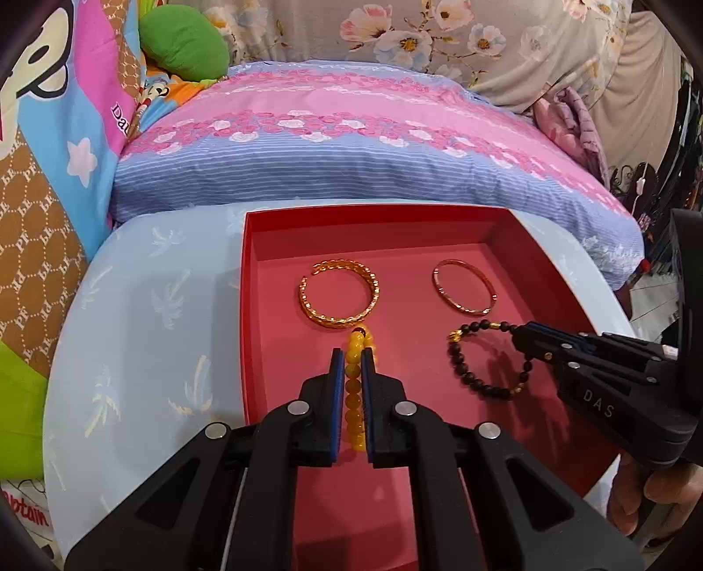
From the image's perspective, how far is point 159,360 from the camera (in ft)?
0.483

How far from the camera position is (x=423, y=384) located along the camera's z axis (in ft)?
0.536

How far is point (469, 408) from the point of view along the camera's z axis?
0.154m

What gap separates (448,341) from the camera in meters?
0.185

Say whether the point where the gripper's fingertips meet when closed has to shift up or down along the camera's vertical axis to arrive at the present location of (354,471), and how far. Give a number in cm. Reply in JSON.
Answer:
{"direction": "down", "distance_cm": 6.9}

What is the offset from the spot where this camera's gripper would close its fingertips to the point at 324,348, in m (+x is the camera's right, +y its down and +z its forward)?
(-0.017, 0.006, 0.041)

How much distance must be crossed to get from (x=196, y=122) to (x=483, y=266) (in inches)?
17.63

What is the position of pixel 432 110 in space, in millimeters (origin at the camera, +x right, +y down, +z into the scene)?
(183, -395, 499)

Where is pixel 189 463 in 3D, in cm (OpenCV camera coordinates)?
(-4.0, 4.4, 4.7)

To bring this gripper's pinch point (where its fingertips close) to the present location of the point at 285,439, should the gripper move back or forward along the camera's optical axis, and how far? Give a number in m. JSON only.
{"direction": "back", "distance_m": 0.070}

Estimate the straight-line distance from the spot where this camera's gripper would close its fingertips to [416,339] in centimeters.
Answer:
7.0

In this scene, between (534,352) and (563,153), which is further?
(563,153)

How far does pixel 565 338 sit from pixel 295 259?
0.209 meters

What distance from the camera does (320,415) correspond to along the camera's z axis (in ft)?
0.247

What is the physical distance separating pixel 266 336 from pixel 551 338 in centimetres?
18.7

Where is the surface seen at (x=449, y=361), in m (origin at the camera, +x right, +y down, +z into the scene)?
(0.068, 0.053, 0.175)

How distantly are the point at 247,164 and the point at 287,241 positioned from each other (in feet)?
0.477

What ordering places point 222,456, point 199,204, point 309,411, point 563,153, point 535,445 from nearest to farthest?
point 222,456 → point 309,411 → point 535,445 → point 199,204 → point 563,153

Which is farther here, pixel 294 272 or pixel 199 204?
pixel 199 204

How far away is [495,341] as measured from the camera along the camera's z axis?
18.8cm

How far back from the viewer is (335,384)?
89 mm

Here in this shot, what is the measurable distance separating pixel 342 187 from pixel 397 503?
0.313 m

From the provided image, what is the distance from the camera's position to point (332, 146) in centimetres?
28.8

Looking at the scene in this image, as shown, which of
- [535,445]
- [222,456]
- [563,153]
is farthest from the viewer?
[563,153]

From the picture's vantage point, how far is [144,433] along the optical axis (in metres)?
0.114

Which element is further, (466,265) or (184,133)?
(184,133)

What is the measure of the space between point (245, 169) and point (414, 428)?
304 mm
